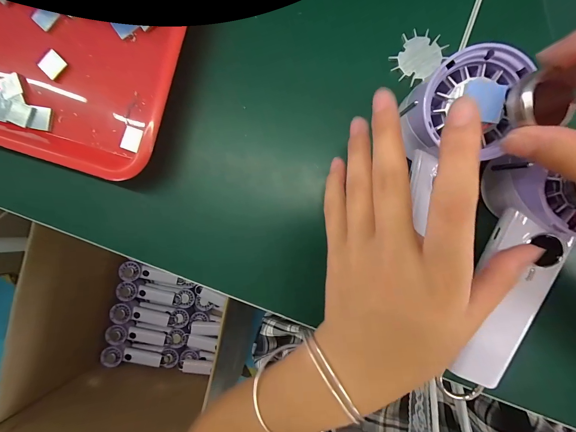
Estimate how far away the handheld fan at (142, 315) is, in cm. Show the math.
Edge pixels: (108, 314), (174, 318)
Real span ≈ 19.5 cm
Apparent span = √((174 - 108)² + (318 - 314)²) = 66 px
Focal length ≈ 270 px
Depth = focal length × real span / apparent span = 270 × 19.5 / 66 = 79.8 cm
